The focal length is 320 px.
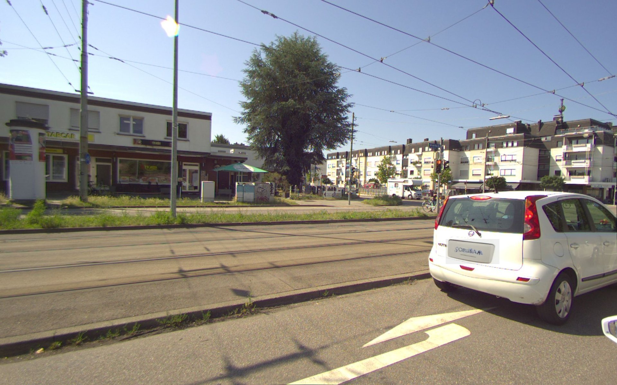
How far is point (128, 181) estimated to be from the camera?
24.7m

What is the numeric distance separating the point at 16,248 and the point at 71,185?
2175 cm

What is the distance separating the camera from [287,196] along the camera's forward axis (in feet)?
81.1

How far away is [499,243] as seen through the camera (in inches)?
151

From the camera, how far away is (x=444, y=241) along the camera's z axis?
14.6ft

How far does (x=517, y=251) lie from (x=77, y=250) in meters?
7.64

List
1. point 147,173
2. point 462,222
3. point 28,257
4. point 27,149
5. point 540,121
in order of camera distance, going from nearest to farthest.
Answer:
point 462,222, point 28,257, point 27,149, point 147,173, point 540,121

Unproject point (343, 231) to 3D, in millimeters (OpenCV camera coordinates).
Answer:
(1045, 1110, 10058)

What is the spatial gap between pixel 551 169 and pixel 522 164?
6.01 metres

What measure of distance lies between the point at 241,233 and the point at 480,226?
21.7ft

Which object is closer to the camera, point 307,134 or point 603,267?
point 603,267

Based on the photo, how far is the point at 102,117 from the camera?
23210 mm

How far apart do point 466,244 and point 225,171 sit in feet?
95.1

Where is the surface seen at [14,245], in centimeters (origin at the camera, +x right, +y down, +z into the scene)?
(-619, 101, 661)

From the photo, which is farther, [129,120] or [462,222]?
[129,120]

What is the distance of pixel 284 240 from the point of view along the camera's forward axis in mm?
8108

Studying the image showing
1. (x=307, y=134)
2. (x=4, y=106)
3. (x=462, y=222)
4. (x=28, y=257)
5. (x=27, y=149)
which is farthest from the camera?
(x=307, y=134)

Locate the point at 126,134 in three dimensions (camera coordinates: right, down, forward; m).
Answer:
(-13.99, -4.38, 24.05)

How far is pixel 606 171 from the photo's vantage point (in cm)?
5923

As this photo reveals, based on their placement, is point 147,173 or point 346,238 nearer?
point 346,238

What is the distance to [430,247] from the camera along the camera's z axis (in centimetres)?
466

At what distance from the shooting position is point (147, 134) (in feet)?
81.2

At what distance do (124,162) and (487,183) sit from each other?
201 feet
